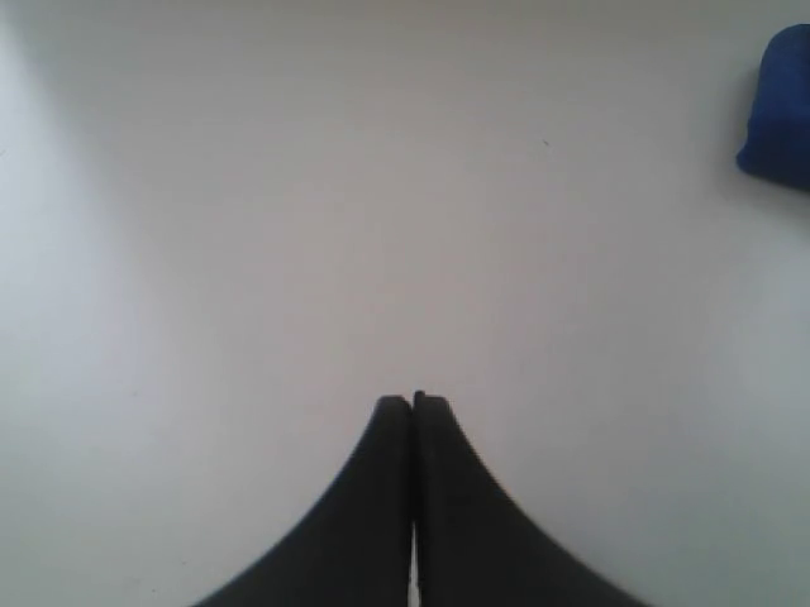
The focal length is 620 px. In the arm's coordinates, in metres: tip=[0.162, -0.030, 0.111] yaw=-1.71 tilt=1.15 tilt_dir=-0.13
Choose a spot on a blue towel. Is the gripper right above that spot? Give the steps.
Blue towel: pixel (778, 106)
Going straight down, the gripper lands: below the image
Error right in the image ≈ 0.195 m
Error up in the image ≈ 0.236 m
Image right, in the arm's axes = (cos(yaw), sin(yaw)) = (cos(-1.71), sin(-1.71)) = (-0.139, -0.990)
Image up, in the arm's axes = (-sin(yaw), cos(yaw)) = (0.990, -0.139)
Move = error right × image right + error up × image up = 0.195 × (-0.139, -0.990) + 0.236 × (0.990, -0.139) = (0.207, -0.226) m
Goal = tip + move = (0.162, -0.030) + (0.207, -0.226) = (0.369, -0.256) m
Distance to move = √(0.207² + (-0.226)²) = 0.306 m
Lined up (within 0.02 m)? 0.306 ≥ 0.02, so no
